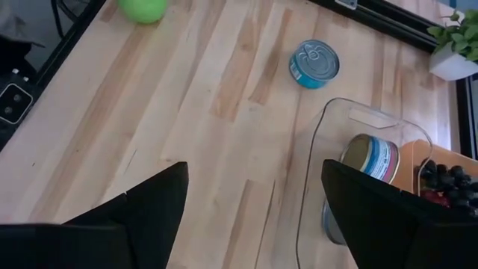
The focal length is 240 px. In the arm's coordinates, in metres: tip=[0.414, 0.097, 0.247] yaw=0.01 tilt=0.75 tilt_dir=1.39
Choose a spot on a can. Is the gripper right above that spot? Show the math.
Can: at (314, 66)
Where the gripper would land: (214, 211)
Offset right in the image: about 0.165 m
Offset up in the image: about 0.244 m
Image right, in the arm's axes = (cos(yaw), sin(yaw)) = (cos(0.01), sin(0.01)) = (1.000, 0.010)
Image up, in the arm's axes = (-sin(yaw), cos(yaw)) = (-0.010, 1.000)
Move = offset right * image right + offset up * image up = 0.165 * (1.000, 0.010) + 0.244 * (-0.010, 1.000) = (0.163, 0.246) m
Goal = tip + move = (0.414, 0.097) + (0.163, 0.246) = (0.577, 0.343) m
Distance to move = sqrt(0.163^2 + 0.246^2) = 0.295 m
Lined up (within 0.02 m)? 0.295 >= 0.02, so no
